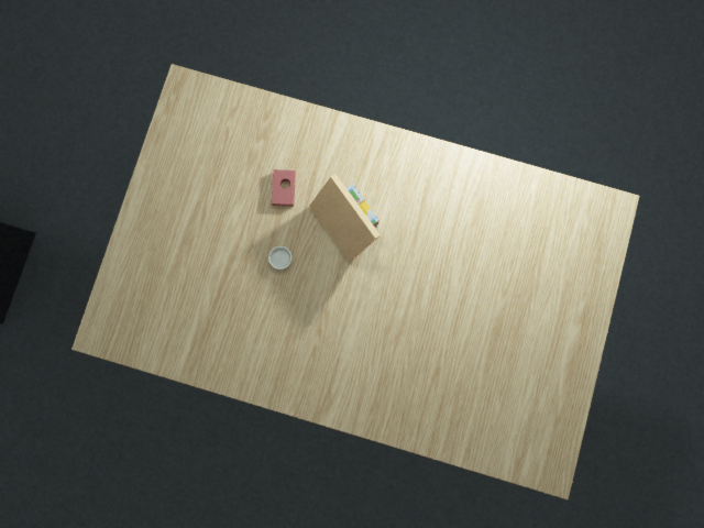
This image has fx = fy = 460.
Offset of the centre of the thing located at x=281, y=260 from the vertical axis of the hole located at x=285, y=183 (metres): 0.176 m
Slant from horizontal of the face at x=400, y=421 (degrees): 0°
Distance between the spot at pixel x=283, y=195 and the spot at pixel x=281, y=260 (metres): 0.154 m
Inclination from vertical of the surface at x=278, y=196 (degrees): 90°
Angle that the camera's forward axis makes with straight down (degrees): 6°
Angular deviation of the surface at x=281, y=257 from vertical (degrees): 90°
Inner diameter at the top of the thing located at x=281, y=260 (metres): 0.049 m
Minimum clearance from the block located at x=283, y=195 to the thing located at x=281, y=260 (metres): 0.100 m
